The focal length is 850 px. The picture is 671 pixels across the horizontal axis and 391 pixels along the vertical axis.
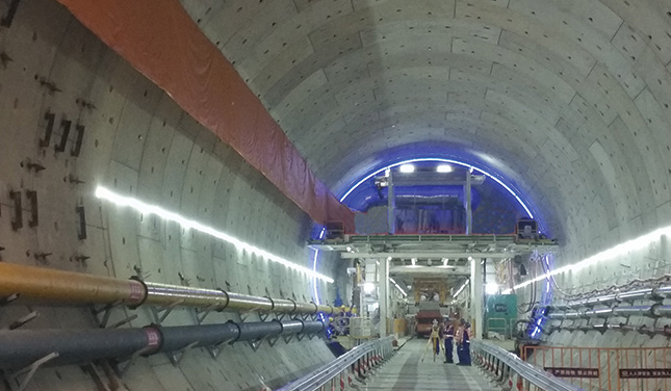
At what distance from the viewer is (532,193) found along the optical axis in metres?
32.0

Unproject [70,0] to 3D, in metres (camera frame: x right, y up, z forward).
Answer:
(-2.51, 1.85, 8.11)

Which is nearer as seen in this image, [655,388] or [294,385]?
[294,385]

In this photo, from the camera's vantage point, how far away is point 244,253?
71.9 feet

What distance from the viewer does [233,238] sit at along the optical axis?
2068cm

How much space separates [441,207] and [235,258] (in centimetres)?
1949

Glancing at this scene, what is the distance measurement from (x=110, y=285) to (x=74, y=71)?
282 cm

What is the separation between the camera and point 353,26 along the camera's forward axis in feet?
58.3

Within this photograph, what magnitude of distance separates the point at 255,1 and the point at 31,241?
5709 millimetres

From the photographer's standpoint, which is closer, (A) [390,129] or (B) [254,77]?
(B) [254,77]

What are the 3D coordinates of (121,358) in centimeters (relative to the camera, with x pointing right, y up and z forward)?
(-295, -225, 1183)

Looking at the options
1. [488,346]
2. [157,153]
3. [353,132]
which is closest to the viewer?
[157,153]

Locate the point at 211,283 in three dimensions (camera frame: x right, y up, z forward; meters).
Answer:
(-2.68, -1.91, 18.48)

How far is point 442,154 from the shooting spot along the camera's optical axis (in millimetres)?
34407

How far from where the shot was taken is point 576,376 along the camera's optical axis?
17.3m

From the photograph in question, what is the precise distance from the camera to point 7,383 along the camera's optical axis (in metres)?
9.18

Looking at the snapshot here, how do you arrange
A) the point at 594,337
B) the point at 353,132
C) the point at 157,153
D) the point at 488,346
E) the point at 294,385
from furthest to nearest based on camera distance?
the point at 353,132 → the point at 594,337 → the point at 488,346 → the point at 157,153 → the point at 294,385

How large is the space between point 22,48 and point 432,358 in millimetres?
24974

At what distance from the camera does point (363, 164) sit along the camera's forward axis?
33162 millimetres

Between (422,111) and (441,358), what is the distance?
35.5 ft

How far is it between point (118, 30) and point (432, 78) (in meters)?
14.7

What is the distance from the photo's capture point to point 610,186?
2121 centimetres

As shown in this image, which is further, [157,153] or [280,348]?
[280,348]
